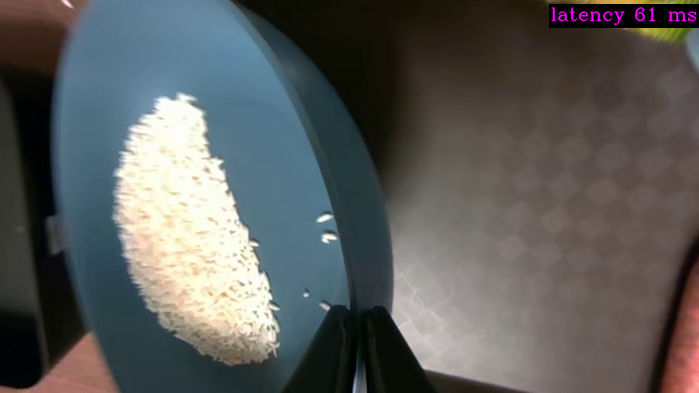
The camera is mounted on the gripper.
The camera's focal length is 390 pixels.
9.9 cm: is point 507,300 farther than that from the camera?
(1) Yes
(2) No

(1)

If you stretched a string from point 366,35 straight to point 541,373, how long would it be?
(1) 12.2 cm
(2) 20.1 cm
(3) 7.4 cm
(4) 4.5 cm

(2)

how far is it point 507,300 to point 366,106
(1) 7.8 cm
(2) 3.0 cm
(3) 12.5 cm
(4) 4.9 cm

(3)

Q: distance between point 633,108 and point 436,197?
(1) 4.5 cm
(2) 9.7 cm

(2)

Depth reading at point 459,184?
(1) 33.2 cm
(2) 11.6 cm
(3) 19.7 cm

(3)

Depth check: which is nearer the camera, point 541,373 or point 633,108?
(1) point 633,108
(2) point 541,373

(1)

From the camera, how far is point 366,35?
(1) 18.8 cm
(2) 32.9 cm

(1)

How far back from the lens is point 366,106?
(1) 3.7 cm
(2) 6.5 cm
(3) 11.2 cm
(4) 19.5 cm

(4)

